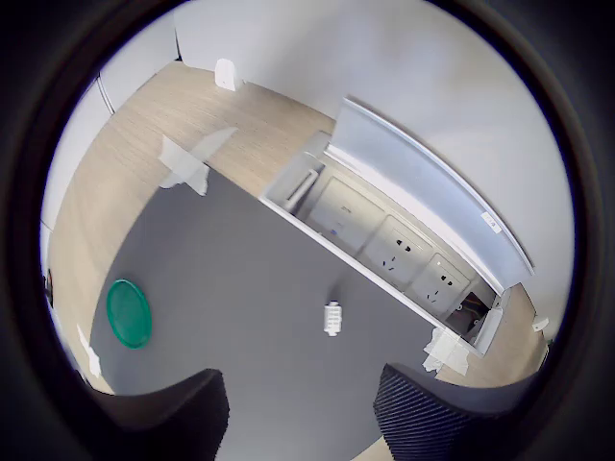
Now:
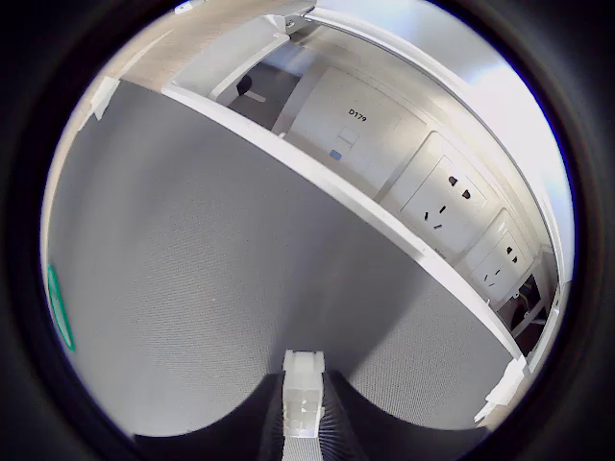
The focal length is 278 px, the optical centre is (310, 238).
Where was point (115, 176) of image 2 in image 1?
[242, 239]
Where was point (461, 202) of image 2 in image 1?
[405, 253]
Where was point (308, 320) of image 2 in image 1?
[331, 293]
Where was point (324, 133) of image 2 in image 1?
[328, 219]
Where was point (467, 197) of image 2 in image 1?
[408, 250]
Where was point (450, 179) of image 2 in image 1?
[397, 241]
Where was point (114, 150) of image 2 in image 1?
[236, 224]
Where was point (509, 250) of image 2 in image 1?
[443, 277]
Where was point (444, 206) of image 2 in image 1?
[394, 257]
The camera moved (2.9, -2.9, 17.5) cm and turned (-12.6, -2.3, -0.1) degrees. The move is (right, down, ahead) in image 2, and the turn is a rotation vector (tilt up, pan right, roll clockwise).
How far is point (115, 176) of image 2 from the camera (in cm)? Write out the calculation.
In image 1: (242, 239)
Lens distortion: too large to triangulate
Depth by eye ≈ 7.9 cm
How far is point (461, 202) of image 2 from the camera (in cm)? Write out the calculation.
In image 1: (405, 253)
Lens distortion: too large to triangulate
Depth by eye ≈ 17.7 cm
